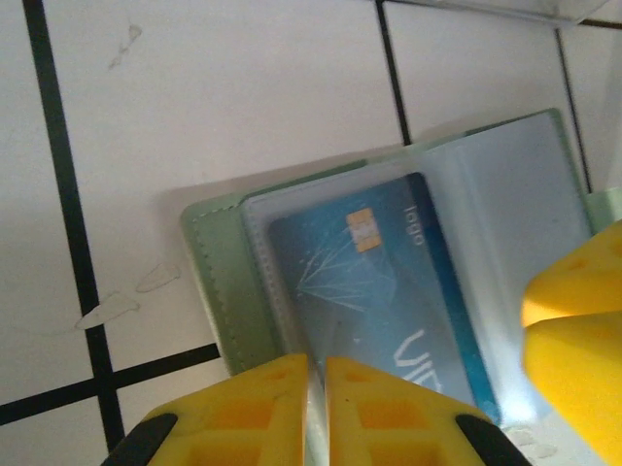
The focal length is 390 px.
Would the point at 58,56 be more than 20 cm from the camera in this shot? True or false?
false
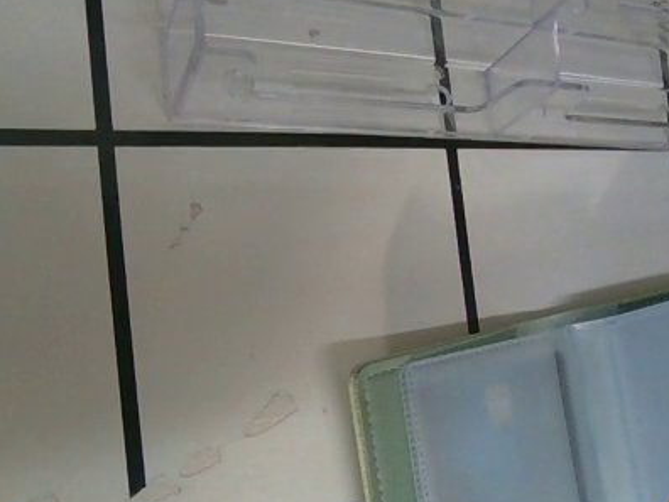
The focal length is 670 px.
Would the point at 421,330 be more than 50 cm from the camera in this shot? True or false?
false
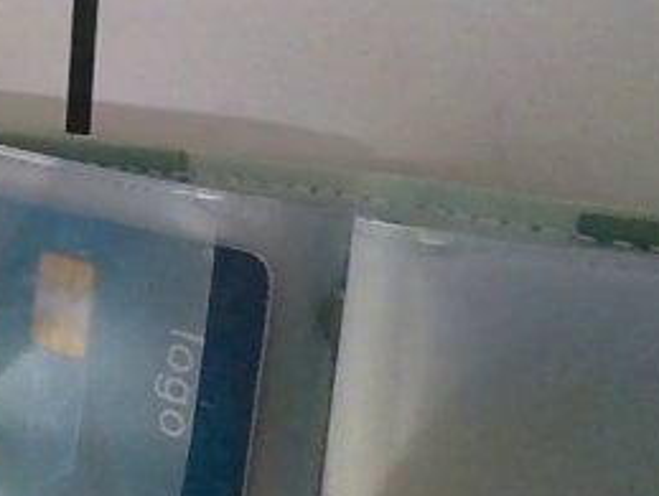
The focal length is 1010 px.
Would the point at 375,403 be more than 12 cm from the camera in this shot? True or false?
false
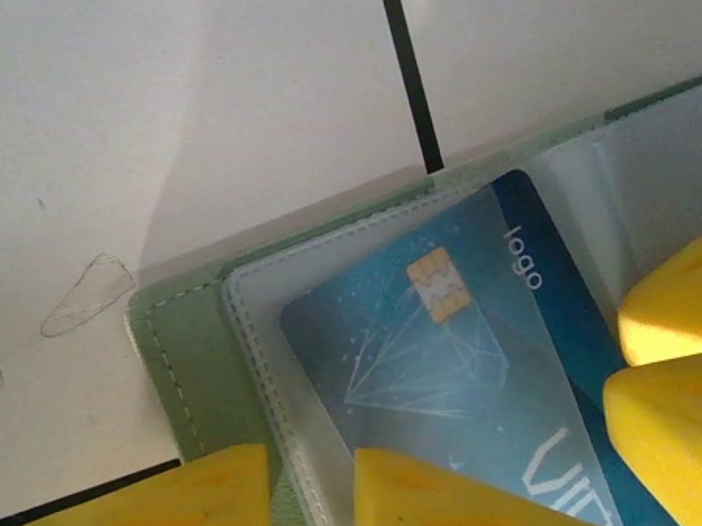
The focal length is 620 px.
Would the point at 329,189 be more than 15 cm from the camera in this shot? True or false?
false
